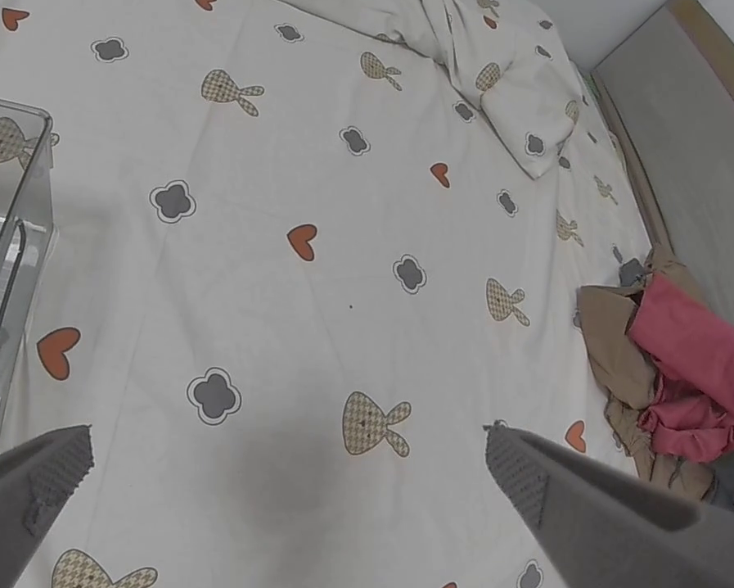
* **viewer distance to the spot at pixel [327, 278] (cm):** 45.5
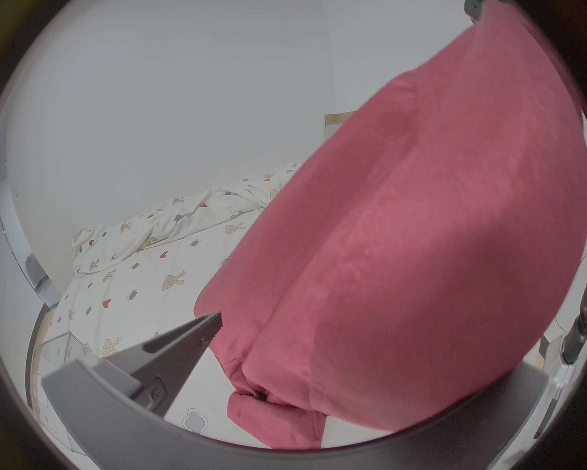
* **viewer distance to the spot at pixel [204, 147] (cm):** 80.7
